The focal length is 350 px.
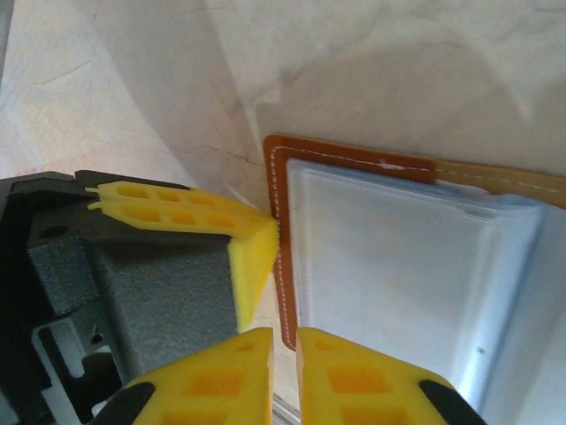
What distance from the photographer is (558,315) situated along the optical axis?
0.077 meters

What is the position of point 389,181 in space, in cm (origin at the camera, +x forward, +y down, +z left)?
(9.4, -0.9, -3.0)

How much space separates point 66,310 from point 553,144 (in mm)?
118

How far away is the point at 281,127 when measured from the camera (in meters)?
0.117

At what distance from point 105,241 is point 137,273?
0.45 inches

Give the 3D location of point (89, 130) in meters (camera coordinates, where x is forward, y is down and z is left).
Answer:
(0.207, -0.050, 0.114)

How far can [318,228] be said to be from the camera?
0.115m

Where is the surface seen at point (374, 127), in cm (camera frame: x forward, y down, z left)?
(9.7, -2.4, -2.7)

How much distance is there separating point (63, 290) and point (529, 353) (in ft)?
0.375

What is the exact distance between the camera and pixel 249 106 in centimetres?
12.2

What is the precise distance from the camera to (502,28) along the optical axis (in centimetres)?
7.0

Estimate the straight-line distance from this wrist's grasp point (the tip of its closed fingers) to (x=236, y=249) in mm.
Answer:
29

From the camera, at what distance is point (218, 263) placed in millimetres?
97

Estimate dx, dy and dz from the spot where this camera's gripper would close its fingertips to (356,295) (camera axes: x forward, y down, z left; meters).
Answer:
(0.021, -0.008, -0.024)

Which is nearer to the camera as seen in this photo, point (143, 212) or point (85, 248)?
point (85, 248)

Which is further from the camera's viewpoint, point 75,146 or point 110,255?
point 75,146

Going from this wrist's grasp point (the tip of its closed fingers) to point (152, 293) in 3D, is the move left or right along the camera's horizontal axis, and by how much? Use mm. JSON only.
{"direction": "left", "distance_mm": 34}

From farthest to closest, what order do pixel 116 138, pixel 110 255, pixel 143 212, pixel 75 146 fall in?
1. pixel 75 146
2. pixel 116 138
3. pixel 143 212
4. pixel 110 255

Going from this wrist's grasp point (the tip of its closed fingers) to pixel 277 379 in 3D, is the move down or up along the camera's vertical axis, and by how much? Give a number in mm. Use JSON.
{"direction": "down", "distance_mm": 59}

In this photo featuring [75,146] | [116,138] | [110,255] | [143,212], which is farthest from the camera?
[75,146]

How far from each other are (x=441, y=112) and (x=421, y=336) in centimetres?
6.4

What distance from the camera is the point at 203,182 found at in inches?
6.24

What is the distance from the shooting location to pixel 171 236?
0.090 meters

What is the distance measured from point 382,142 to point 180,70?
3.36 inches

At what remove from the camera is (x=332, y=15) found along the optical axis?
3.56 inches

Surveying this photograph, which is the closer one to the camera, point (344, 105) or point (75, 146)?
point (344, 105)

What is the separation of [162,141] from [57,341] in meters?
0.101
